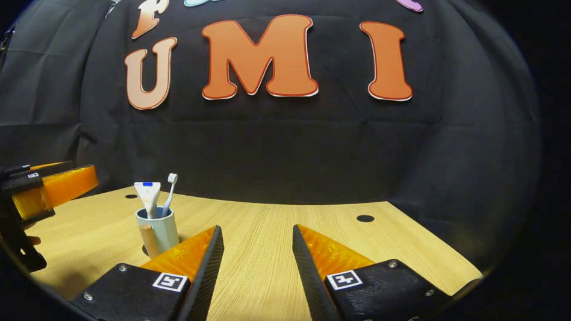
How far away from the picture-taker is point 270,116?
566mm

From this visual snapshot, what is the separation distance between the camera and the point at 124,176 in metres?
0.653

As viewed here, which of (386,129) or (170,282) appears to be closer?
(170,282)

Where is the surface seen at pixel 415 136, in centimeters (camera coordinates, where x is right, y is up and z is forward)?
(43.3, 8.5, 54.4)

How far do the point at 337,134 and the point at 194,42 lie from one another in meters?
0.589

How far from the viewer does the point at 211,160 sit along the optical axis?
62.2 cm

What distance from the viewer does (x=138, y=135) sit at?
627 mm

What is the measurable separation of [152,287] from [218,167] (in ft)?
1.959

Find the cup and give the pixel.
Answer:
[158, 230]

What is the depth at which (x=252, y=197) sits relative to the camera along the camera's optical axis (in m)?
0.644

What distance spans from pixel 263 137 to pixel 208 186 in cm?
27.9

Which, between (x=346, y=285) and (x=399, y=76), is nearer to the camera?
(x=346, y=285)

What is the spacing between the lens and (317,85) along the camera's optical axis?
21.00 inches

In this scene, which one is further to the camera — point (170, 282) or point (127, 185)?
point (127, 185)

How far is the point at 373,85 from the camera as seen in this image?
51.9cm

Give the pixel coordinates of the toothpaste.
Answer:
(147, 194)

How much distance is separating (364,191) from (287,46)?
0.558 meters

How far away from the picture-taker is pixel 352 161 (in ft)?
1.905

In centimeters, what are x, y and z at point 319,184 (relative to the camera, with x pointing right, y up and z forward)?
(10.8, -8.3, 61.1)
